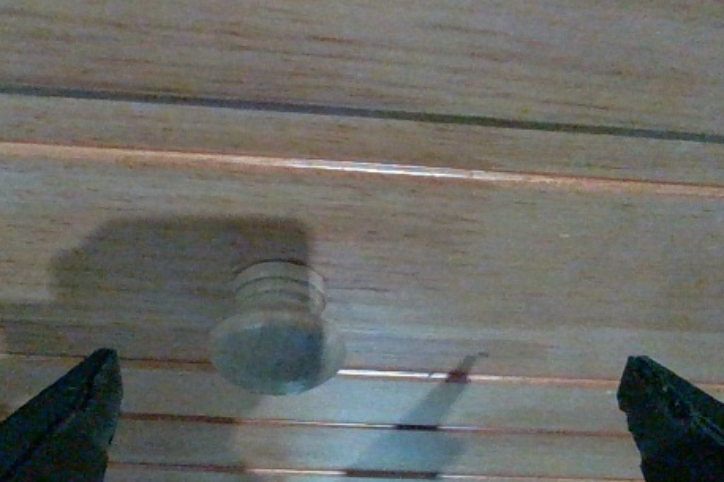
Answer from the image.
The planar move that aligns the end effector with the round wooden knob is 1.5 centimetres left and 0.9 centimetres up.
